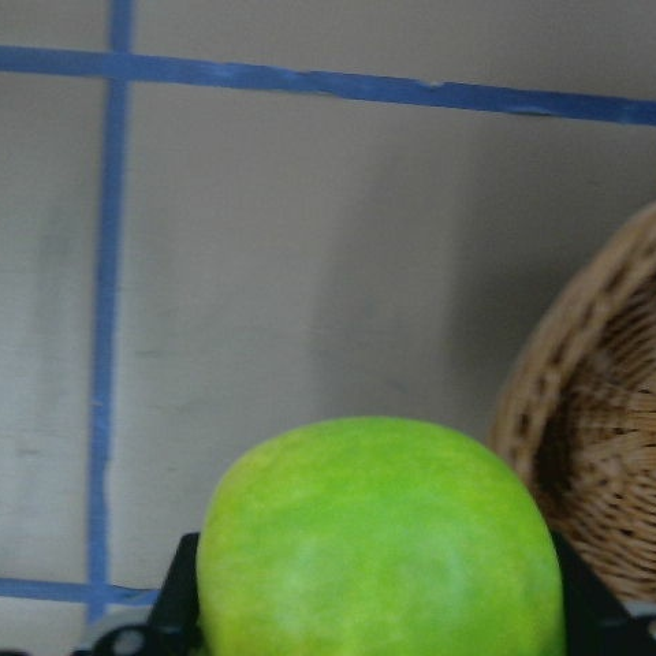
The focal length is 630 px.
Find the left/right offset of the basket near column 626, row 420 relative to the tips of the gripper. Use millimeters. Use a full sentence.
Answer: To be in line with the basket near column 626, row 420, the fingertips should slide 117 millimeters to the right.
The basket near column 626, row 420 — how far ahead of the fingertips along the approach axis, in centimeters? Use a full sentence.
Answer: In the gripper's forward direction, the gap from the tips to the basket near column 626, row 420 measures 11.1 centimeters.
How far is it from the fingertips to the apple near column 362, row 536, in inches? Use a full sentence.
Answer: The apple near column 362, row 536 sits 0.5 inches from the gripper's fingertips.
